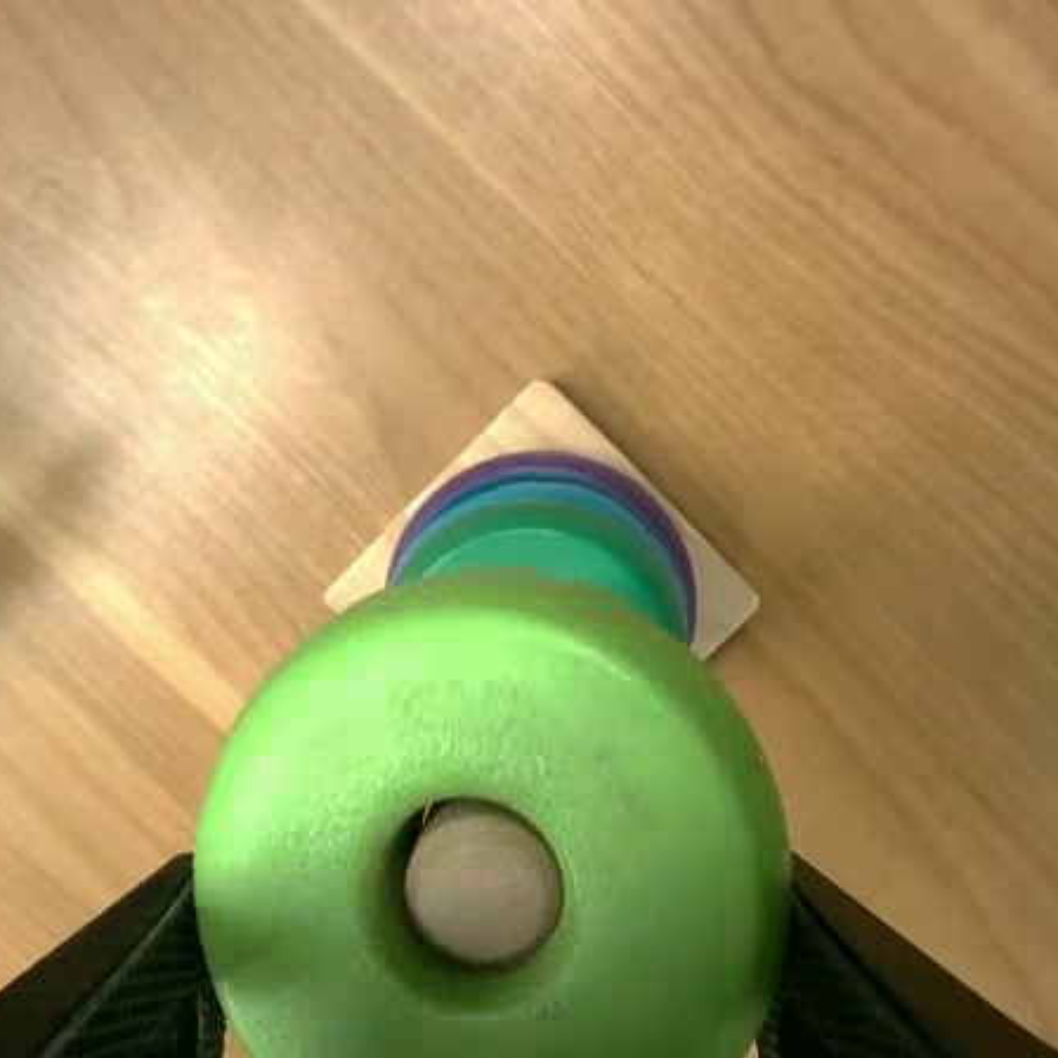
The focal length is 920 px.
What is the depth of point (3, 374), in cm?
26.4
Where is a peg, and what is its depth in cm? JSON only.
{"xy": [482, 886], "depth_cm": 8.3}
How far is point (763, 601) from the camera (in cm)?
26.1
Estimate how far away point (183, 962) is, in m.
0.08
